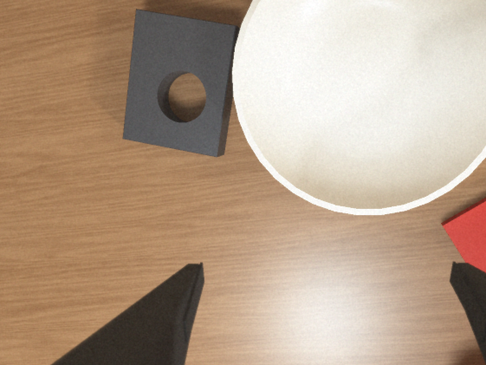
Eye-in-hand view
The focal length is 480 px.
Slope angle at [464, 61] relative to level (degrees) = 38
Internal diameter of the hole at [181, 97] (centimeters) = 2.7
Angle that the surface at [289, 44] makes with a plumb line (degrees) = 53
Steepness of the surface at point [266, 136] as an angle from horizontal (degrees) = 55
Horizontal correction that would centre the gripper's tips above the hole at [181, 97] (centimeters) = 9.6
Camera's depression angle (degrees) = 75
